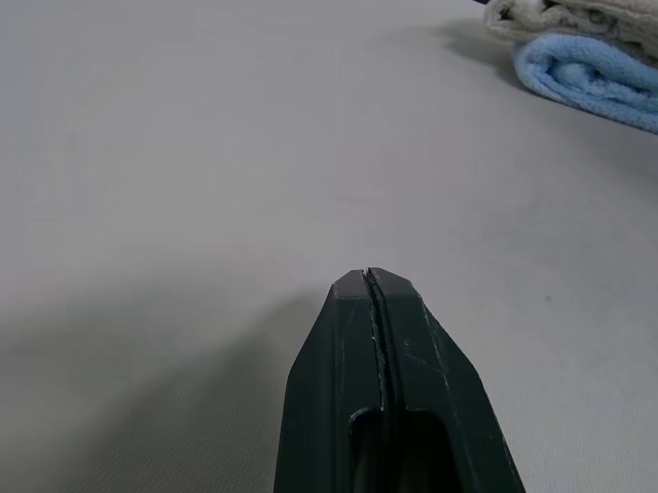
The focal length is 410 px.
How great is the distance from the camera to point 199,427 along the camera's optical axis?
0.296 ft

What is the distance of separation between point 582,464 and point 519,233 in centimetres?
9.3

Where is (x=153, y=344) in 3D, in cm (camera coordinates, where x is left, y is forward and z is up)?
(4.5, 10.3, -2.5)

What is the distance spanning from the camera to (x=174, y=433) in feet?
0.29

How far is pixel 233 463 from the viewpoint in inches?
3.37

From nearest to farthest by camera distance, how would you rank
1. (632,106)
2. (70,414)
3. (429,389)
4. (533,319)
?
(429,389) < (70,414) < (533,319) < (632,106)

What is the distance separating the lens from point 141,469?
84mm

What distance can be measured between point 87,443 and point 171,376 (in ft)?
0.07

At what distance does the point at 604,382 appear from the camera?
0.398 feet

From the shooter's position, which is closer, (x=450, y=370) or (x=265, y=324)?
(x=450, y=370)

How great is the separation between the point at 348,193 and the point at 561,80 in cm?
25.4

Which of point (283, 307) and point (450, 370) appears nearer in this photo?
point (450, 370)

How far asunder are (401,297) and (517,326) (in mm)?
73

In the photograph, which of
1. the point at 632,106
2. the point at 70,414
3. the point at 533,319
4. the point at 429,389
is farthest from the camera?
the point at 632,106

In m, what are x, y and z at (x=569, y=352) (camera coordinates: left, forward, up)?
(-0.075, 0.127, -0.033)

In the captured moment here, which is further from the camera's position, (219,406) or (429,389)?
(219,406)

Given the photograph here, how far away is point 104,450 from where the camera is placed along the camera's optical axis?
0.09 meters

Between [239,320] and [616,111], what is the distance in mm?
341

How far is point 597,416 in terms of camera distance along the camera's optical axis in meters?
0.11

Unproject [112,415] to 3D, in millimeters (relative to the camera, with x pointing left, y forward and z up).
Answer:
(49, 90, -38)

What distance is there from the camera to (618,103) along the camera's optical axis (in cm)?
31.0

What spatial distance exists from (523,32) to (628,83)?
88 millimetres

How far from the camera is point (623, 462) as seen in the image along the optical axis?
0.10 meters
